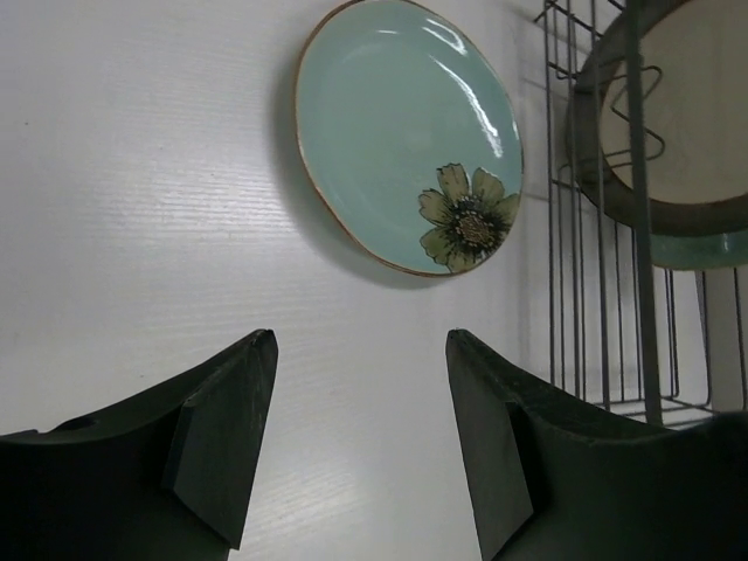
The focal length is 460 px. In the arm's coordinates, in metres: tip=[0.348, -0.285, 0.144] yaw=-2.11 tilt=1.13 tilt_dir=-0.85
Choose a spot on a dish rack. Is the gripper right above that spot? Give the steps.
Dish rack: pixel (645, 347)
Spot straight below the gripper: (243, 345)
Offset right in the image ≈ 0.226 m
Offset up in the image ≈ -0.004 m
Image right, in the arm's axes = (cos(yaw), sin(yaw)) = (cos(-2.11), sin(-2.11)) = (-0.513, -0.858)
Image up, in the arm's axes = (-sin(yaw), cos(yaw)) = (0.858, -0.513)
Move = offset right · image right + offset up · image up = 0.226 · (-0.513, -0.858) + (-0.004) · (0.858, -0.513) = (-0.119, -0.192) m
Goal = tip + move = (0.348, -0.285) + (-0.119, -0.192) = (0.229, -0.477) m
Length of the move = √((-0.119)² + (-0.192)²) = 0.226 m
Lined up (within 0.02 m)? 0.226 ≥ 0.02, so no
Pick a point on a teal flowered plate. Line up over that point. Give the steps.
Teal flowered plate: pixel (409, 134)
Spot straight below the gripper: (243, 345)
Offset right in the image ≈ 0.111 m
Offset up in the image ≈ 0.149 m
Image right, in the arm's axes = (cos(yaw), sin(yaw)) = (cos(-2.11), sin(-2.11)) = (-0.513, -0.858)
Image up, in the arm's axes = (-sin(yaw), cos(yaw)) = (0.858, -0.513)
Move = offset right · image right + offset up · image up = 0.111 · (-0.513, -0.858) + 0.149 · (0.858, -0.513) = (0.071, -0.172) m
Goal = tip + move = (0.348, -0.285) + (0.071, -0.172) = (0.419, -0.457) m
Length of the move = √(0.071² + (-0.172)²) = 0.186 m
Lined up before the move (within 0.02 m)? 0.186 ≥ 0.02, so no
